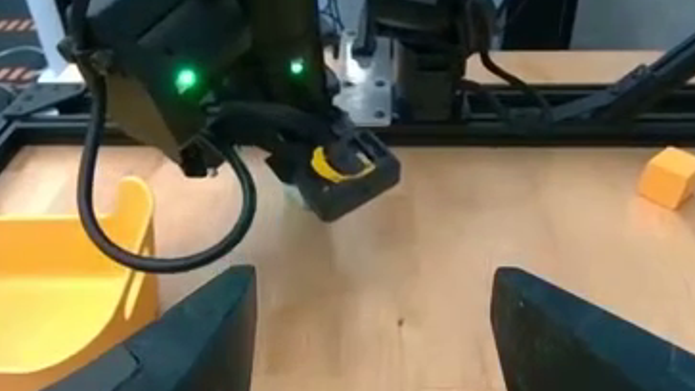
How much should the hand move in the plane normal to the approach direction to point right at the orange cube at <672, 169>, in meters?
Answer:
The gripper should go 0.236m right and 0.074m down.
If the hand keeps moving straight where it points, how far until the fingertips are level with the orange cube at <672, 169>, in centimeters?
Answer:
The orange cube at <672, 169> is 31.5cm ahead.
